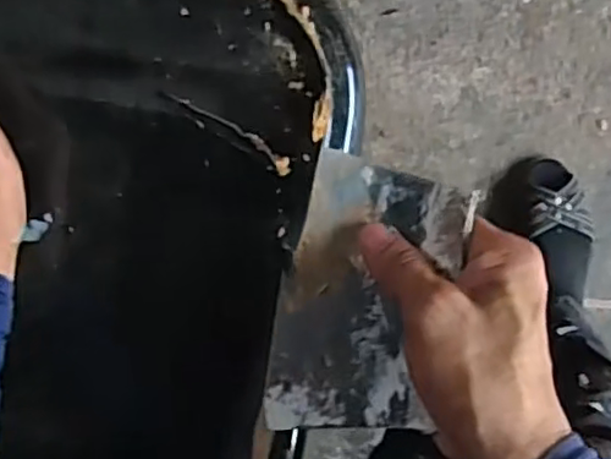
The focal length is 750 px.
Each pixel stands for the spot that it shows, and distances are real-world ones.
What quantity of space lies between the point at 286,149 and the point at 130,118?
8.2 centimetres

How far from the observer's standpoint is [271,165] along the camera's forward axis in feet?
1.236

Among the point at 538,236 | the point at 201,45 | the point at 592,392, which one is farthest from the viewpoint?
the point at 538,236

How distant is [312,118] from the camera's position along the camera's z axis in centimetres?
37.5

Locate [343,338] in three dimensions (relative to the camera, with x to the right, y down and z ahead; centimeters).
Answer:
(2.0, 5.6, 38.8)

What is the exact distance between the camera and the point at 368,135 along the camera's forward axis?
1114 mm

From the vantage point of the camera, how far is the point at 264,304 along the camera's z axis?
1.291ft

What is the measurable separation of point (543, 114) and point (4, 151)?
2.970 feet

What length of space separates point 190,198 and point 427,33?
0.790 m

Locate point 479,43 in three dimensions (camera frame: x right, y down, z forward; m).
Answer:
(0.256, -0.273, 1.092)

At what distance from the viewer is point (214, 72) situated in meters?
0.377

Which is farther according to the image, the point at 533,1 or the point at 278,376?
the point at 533,1

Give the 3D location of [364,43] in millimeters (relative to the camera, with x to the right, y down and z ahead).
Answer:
(87, -273, 1094)

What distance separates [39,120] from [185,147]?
3.05 inches

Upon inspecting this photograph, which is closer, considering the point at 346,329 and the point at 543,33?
the point at 346,329

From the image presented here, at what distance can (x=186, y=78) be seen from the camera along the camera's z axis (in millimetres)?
379

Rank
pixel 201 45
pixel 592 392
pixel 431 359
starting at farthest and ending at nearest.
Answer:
pixel 592 392
pixel 201 45
pixel 431 359

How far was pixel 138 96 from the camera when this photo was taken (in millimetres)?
382

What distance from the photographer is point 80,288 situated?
0.402 metres

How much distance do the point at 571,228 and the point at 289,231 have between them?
0.787 m

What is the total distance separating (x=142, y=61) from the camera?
37.9 centimetres

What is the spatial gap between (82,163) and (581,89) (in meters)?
0.891
